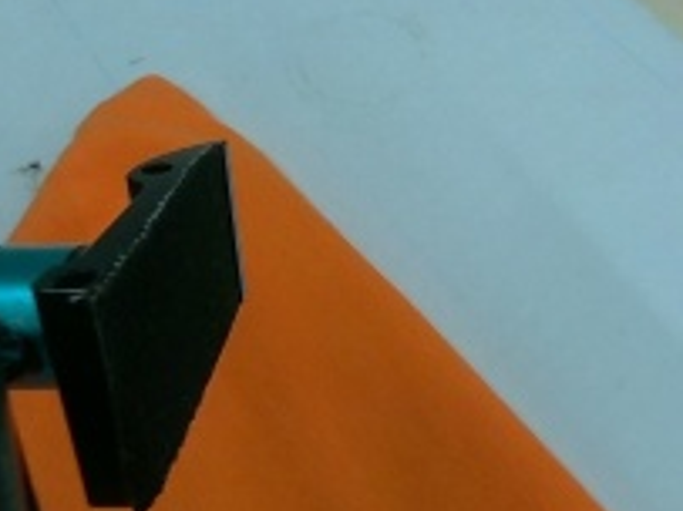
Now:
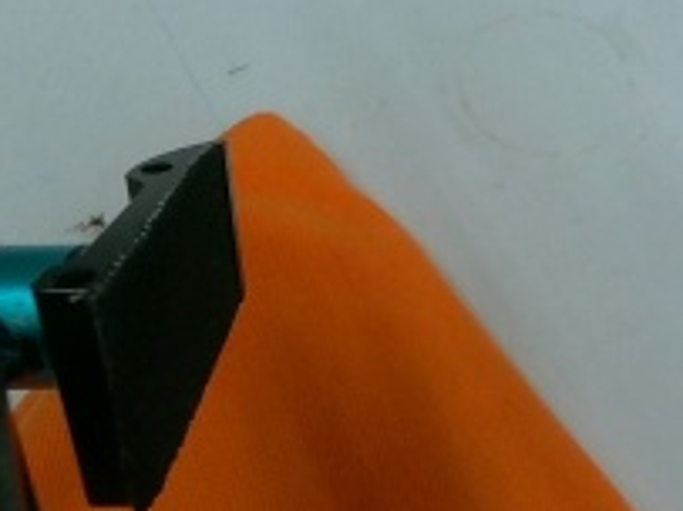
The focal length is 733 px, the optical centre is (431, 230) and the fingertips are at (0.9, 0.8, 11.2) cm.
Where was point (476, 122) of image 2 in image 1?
[310, 85]
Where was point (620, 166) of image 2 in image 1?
[415, 108]
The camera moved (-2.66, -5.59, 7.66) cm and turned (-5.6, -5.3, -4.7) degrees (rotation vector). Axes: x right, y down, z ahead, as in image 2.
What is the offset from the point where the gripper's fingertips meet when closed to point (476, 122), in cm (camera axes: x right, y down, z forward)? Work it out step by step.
In image 1: (310, 85)
Lens distortion: small
Without the rotation = (310, 85) rotated by (5.6, 5.3, 4.7) degrees = (392, 4)
Disparity in y = 4 - 122 = -118 px
Pixels from centre = 4 - 230 = -226 px
Depth = (focal length × move down - pixels from centre × move ahead) / disparity = (733 × (-5.59) - (-226) × 7.66) / (-118) = (-4097.47 - (-1731.16)) / (-118) = -2366.31 / (-118) = 20.1 cm
Right of the camera = (x - centre x) × depth / focal length = (476 - 431) × 20.1 / 733 = 1.2 cm
Down from the camera = (y - centre y) × depth / focal length = (122 - 230) × 20.1 / 733 = -3.0 cm
Offset = (right, down, depth) - fingertips = (1.2, -3.0, 20.1) - (0.9, 0.8, 11.2) = (0.3, -3.8, 8.9) cm
Would the fingertips close on that exact spot? no
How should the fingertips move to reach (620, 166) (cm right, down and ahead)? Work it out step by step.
In image 1: (415, 108)
Lens distortion: small
Without the rotation = (415, 108) rotated by (5.6, 5.3, 4.7) degrees = (497, 34)
Disparity in y = 34 - 166 = -132 px
Pixels from centre = 34 - 230 = -196 px
Depth = (focal length × move down - pixels from centre × move ahead) / disparity = (733 × (-5.59) - (-196) × 7.66) / (-132) = (-4097.47 - (-1501.36)) / (-132) = -2596.11 / (-132) = 19.7 cm
Right of the camera = (x - centre x) × depth / focal length = (620 - 431) × 19.7 / 733 = 5.1 cm
Down from the camera = (y - centre y) × depth / focal length = (166 - 230) × 19.7 / 733 = -1.7 cm
Offset = (right, down, depth) - fingertips = (5.1, -1.7, 19.7) - (0.9, 0.8, 11.2) = (4.2, -2.5, 8.5) cm
Would the fingertips close on that exact spot? no
